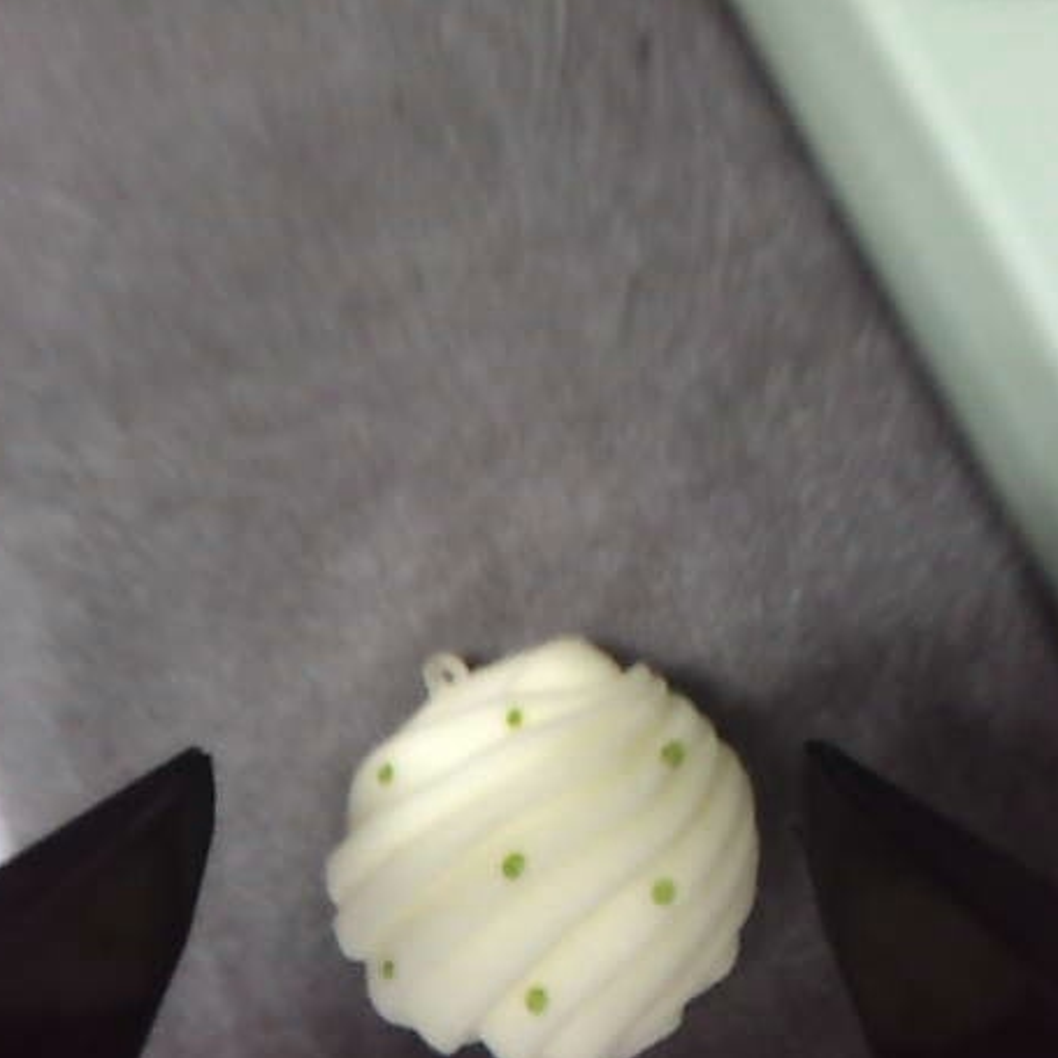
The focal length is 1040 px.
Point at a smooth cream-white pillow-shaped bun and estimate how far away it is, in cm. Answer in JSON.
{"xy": [541, 875], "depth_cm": 12.8}
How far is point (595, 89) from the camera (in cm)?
17.3
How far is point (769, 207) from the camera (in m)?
0.169
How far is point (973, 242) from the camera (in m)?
0.119
